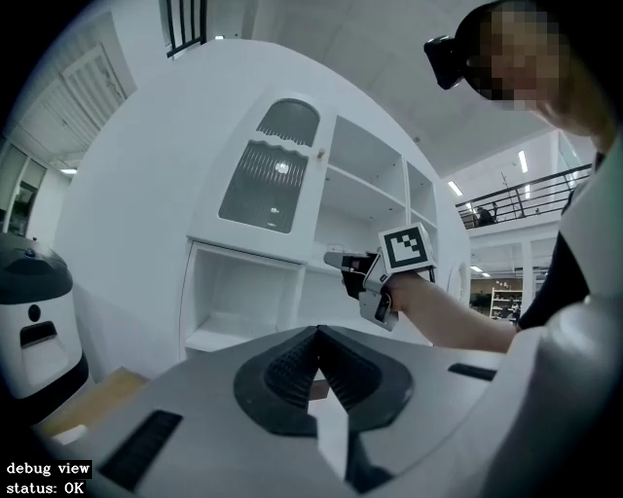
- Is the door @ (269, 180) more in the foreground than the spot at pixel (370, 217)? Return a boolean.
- true
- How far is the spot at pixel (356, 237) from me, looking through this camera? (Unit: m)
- 0.72m.
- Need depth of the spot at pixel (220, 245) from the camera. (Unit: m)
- Roughly 0.30m from the viewpoint.
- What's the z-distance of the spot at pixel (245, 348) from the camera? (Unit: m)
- Roughly 0.07m from the viewpoint.
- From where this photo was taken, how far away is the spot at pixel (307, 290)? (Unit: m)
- Approximately 0.62m.
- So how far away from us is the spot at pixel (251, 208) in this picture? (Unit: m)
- Maybe 0.33m.
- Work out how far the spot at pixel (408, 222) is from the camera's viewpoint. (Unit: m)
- The depth is 0.55m.
